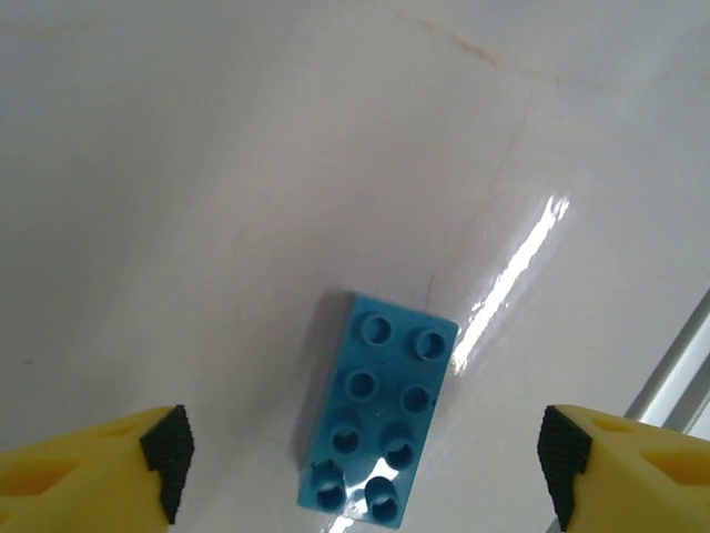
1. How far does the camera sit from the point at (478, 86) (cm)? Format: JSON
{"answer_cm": 14.7}
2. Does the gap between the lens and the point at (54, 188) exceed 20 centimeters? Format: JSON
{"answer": false}
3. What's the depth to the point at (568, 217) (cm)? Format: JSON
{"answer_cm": 15.1}
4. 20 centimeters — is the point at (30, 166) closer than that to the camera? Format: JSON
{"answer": true}
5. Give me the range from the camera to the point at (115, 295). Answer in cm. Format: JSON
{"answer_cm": 13.6}
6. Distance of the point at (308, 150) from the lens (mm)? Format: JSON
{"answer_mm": 142}
